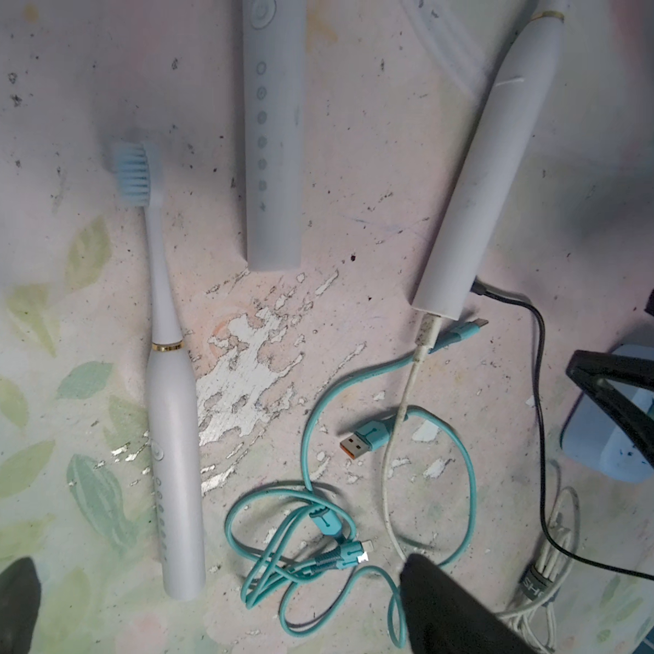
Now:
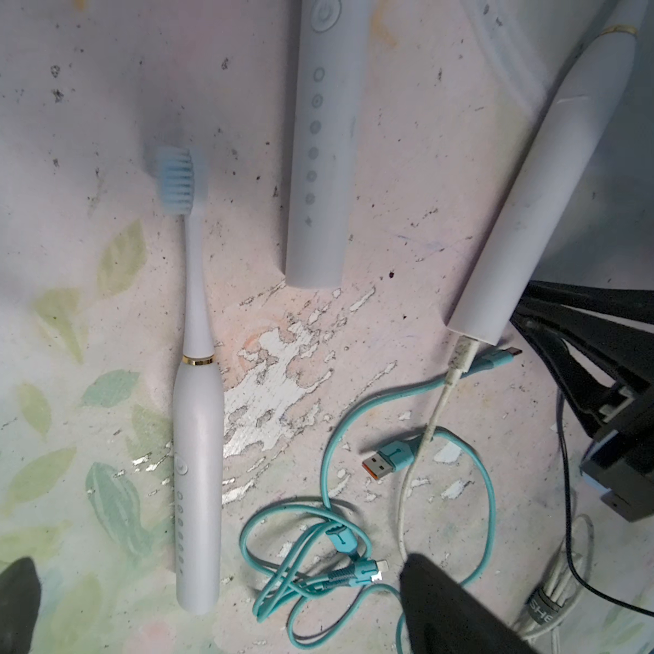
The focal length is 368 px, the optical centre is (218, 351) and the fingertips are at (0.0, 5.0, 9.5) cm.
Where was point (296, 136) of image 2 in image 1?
[247, 128]
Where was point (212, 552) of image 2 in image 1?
[194, 538]
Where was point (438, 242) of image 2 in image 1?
[396, 224]
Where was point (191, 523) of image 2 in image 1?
[170, 509]
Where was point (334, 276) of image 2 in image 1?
[293, 258]
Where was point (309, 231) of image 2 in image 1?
[264, 216]
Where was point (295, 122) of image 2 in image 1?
[245, 115]
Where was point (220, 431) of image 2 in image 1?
[194, 416]
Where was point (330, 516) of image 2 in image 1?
[312, 499]
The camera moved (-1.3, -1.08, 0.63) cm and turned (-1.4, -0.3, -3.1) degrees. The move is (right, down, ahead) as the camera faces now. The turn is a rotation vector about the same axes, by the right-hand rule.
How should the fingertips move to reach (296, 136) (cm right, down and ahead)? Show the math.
Match in image 1: (247, 128)
Lens distortion: small
Without the rotation = (247, 128) rotated by (1.4, 0.3, 3.1) degrees = (262, 117)
Parallax in x = 262 - 296 = -34 px
Pixels from centre = 262 - 218 = 44 px
Depth = (focal length · move right - pixels from centre · move ahead) / parallax = (368 · (-1.3) - 44 · 0.63) / (-34) = (-478.4 - 27.72) / (-34) = -506.12 / (-34) = 14.9 cm
Right of the camera ≈ 3.2 cm
Down from the camera ≈ -8.2 cm
From the fingertips = (right, down, depth) - fingertips = (3.2, -8.2, 14.9) - (0.0, 5.0, 9.5) = (3.2, -13.2, 5.4) cm
Between the fingers? no
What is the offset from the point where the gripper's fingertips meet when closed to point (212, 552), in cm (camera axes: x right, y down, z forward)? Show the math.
Match in image 1: (194, 538)
Lens distortion: small
Without the rotation = (194, 538) rotated by (1.4, 0.3, 3.1) degrees = (186, 525)
Parallax in y = 525 - 552 = -27 px
Pixels from centre = 525 - 351 = 174 px
Depth = (focal length · move down - pixels from centre · move ahead) / parallax = (368 · (-1.08) - 174 · 0.63) / (-27) = (-397.44 - 109.62) / (-27) = -507.06 / (-27) = 18.8 cm
Right of the camera ≈ -0.3 cm
Down from the camera ≈ 9.5 cm
From the fingertips = (right, down, depth) - fingertips = (-0.3, 9.5, 18.8) - (0.0, 5.0, 9.5) = (-0.3, 4.5, 9.3) cm
Between the fingers? no
